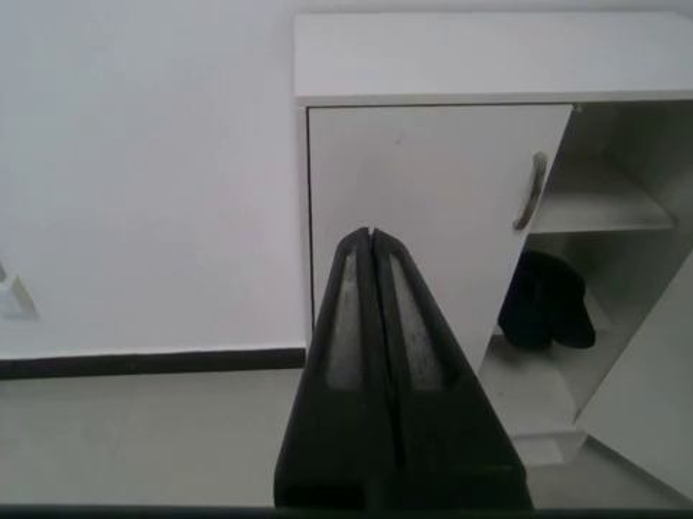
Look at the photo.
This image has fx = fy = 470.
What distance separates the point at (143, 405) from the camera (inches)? Approximately 41.1 in.
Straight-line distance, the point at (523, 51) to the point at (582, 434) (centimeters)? About 74.4 cm.
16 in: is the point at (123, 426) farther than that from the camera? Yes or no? yes
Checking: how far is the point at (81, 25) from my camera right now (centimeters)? Its depth is about 61.5 cm.
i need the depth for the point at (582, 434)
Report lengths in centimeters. Looks like 91.7 cm.
